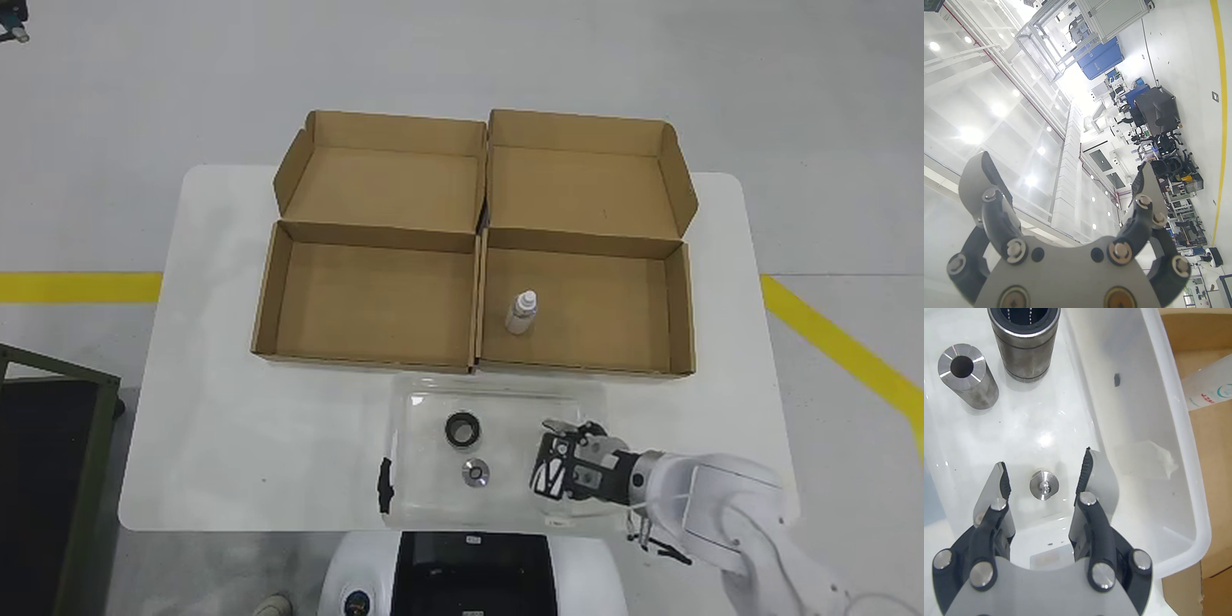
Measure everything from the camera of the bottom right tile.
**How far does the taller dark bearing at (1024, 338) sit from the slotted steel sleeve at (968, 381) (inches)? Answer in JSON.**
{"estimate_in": 2.2}

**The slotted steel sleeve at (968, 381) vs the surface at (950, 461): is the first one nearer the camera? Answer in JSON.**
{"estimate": true}

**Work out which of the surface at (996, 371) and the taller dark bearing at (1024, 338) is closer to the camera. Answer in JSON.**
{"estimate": "taller dark bearing at (1024, 338)"}

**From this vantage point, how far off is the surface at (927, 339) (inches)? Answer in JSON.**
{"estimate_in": 5.6}

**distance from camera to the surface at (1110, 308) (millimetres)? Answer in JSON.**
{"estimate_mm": 120}

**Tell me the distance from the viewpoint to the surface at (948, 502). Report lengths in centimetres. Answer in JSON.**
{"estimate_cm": 15.4}

